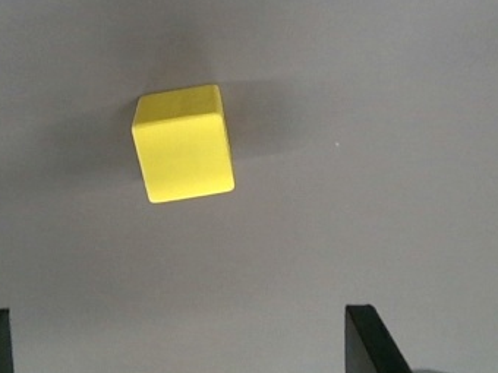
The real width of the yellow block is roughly 5.0cm.
